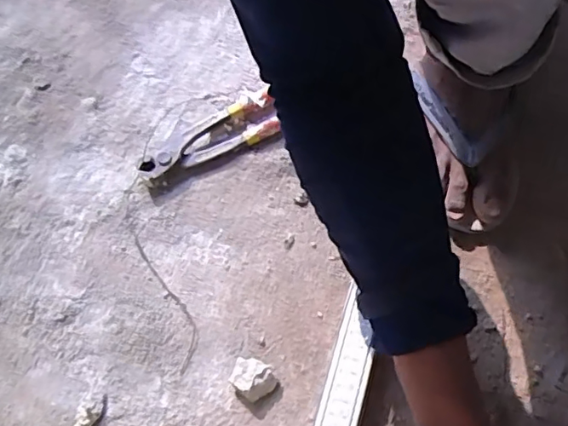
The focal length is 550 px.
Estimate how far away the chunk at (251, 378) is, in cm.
43.3
